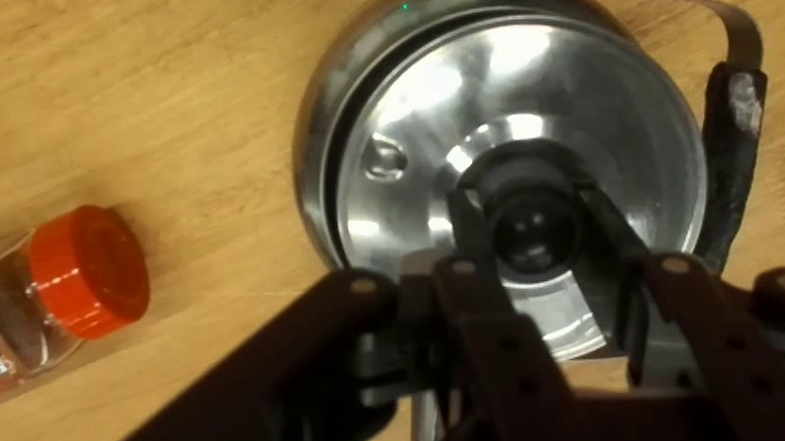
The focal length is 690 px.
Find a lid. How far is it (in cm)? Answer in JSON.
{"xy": [84, 250], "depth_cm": 22.2}
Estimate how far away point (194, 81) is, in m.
0.241
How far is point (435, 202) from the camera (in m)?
0.172
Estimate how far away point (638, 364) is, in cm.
13.4
